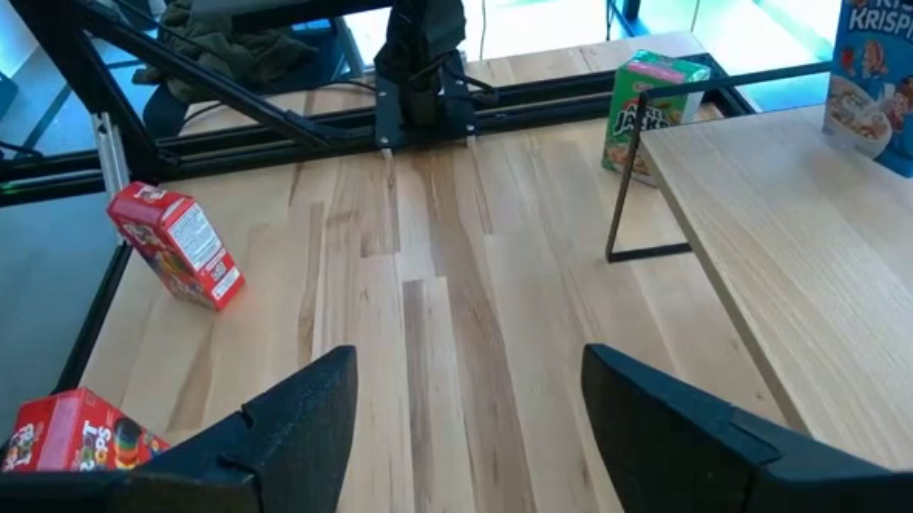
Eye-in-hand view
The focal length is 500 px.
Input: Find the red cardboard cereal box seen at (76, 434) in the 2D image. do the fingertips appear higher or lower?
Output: higher
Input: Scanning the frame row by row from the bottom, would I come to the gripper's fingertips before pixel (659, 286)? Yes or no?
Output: yes
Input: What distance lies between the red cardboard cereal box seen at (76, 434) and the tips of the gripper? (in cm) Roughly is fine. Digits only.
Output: 31
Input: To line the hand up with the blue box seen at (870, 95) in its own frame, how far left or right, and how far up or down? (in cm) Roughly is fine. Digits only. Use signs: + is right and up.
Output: (26, 5)
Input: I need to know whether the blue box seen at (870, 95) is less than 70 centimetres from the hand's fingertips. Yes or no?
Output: yes
